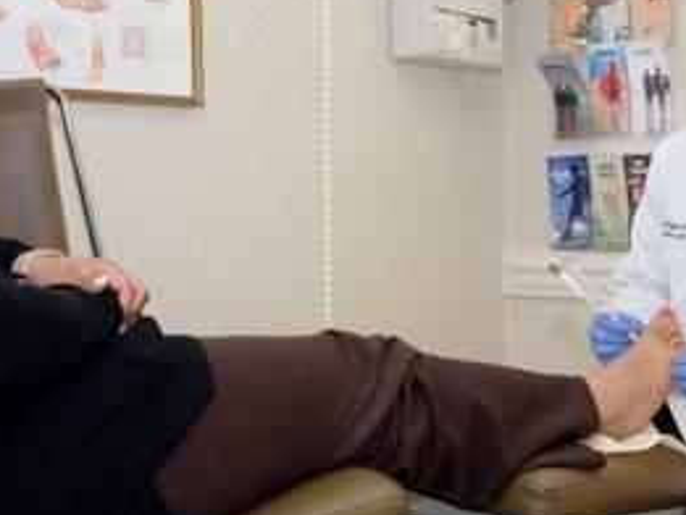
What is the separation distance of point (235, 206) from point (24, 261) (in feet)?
2.84

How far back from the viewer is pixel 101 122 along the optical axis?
192cm

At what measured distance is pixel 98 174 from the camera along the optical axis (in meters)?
1.92

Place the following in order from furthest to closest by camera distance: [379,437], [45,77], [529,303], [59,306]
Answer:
[529,303] → [45,77] → [379,437] → [59,306]

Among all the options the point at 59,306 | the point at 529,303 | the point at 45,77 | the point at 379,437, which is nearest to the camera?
the point at 59,306

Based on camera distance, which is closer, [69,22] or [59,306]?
[59,306]

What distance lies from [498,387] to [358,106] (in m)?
1.15

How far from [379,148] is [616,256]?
62 centimetres

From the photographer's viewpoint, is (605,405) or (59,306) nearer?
(59,306)

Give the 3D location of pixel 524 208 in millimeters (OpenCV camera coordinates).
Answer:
(456, -123, 2786)

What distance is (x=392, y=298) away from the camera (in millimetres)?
2513

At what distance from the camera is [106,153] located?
6.32 feet

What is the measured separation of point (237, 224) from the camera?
7.07 feet

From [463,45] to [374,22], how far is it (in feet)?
0.75

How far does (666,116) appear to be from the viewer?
8.17 feet

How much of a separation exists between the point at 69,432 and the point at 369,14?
5.05 feet

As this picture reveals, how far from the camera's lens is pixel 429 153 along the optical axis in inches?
102

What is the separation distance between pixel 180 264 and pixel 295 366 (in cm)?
83

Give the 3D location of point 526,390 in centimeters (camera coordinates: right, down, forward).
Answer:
(23, 17, 140)

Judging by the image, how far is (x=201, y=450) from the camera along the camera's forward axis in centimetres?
116

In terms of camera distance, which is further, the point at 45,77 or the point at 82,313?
the point at 45,77

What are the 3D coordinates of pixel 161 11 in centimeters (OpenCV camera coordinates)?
(-33, -44, 198)

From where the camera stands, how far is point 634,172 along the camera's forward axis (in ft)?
8.37
